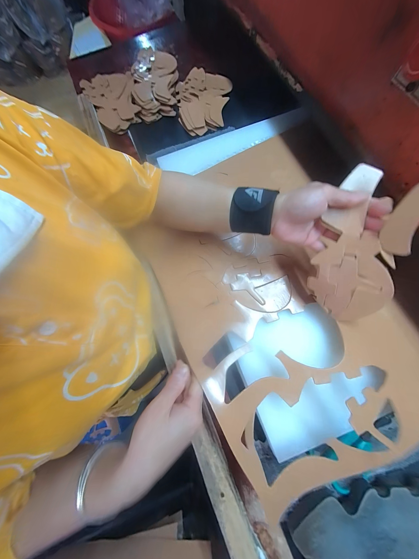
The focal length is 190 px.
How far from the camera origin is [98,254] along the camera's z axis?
20.6cm

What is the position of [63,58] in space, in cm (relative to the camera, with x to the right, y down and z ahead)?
(-66.3, -100.4, 85.2)

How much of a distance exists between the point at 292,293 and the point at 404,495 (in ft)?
1.000

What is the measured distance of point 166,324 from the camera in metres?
0.340

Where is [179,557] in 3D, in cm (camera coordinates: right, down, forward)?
(-9.1, 86.5, 56.6)

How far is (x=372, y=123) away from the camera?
0.943 ft

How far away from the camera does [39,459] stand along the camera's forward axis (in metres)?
0.155

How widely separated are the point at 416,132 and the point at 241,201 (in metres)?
0.242

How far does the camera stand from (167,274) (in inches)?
13.53

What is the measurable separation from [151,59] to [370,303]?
0.776 metres

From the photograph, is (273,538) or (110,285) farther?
(273,538)

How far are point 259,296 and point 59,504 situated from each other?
348mm

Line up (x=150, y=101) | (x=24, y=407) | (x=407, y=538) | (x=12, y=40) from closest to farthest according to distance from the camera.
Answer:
(x=24, y=407) → (x=407, y=538) → (x=150, y=101) → (x=12, y=40)

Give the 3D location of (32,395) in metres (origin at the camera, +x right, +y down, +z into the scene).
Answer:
(-0.141, 0.093, 0.147)

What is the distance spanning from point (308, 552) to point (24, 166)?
54.4 centimetres

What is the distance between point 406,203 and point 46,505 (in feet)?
1.586

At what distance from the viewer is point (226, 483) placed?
0.276 meters

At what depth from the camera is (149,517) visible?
60.4cm

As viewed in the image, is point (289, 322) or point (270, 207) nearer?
point (270, 207)

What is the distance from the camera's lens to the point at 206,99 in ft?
1.593

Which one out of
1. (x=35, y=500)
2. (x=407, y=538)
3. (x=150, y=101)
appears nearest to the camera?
(x=35, y=500)

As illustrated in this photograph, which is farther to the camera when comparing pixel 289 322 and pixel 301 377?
pixel 289 322

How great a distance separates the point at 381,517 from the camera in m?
0.246
